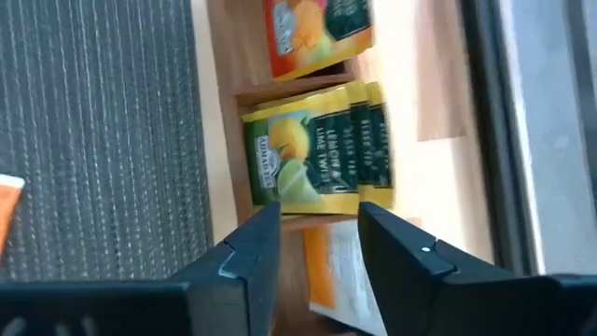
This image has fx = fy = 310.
To line the gripper up with the white-and-orange sachet at (340, 271), it should move 1.7 cm right and 6.9 cm down.
Counting only the direction the gripper points, the white-and-orange sachet at (340, 271) is ahead of the jaw tips by 5.6 cm.
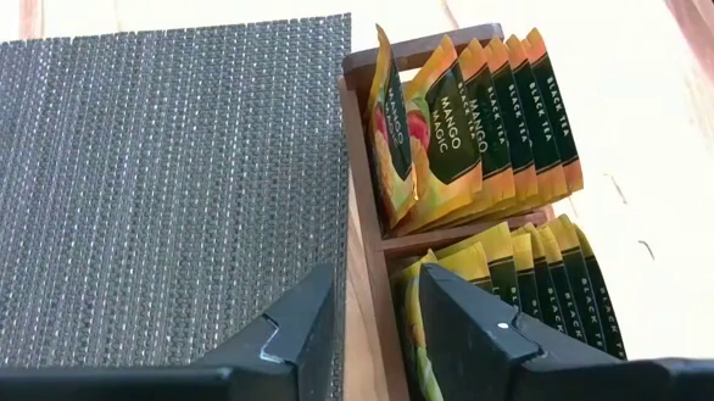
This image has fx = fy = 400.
To line the gripper up with the tea sachets at (478, 122), it should move 4.0 cm right and 3.7 cm up.
Counting only the direction the gripper points, the tea sachets at (478, 122) is ahead of the jaw tips by 6.0 cm.
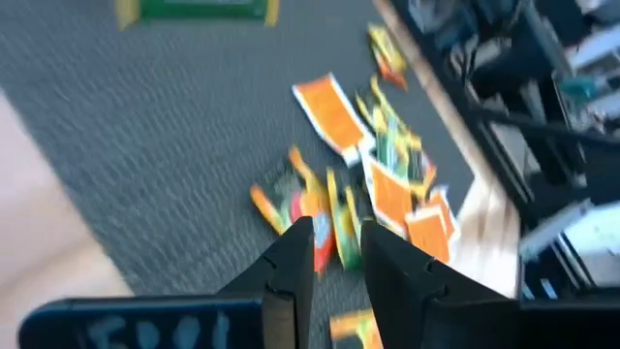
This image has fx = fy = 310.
Counting only the direction the gripper points, the blurred tea sachets is ahead of the jaw tips by 20.4 cm.
